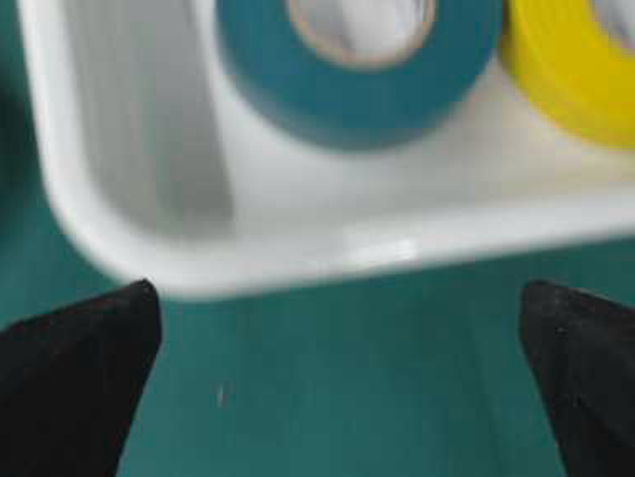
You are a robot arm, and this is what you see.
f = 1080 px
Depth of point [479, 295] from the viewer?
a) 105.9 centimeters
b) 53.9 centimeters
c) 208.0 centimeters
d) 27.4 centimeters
d
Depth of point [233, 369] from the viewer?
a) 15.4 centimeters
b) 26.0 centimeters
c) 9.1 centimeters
b
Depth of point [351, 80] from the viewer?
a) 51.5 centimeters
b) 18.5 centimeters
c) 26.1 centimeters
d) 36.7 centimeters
c
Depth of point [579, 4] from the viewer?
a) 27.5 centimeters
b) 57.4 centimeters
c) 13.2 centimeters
a
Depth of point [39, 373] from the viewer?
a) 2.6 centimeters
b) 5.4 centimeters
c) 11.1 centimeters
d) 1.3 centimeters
c
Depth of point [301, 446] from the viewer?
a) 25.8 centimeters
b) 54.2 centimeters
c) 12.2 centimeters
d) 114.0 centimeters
a
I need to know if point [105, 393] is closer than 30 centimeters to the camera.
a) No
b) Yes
b
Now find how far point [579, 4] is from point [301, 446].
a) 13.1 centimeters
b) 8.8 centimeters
a
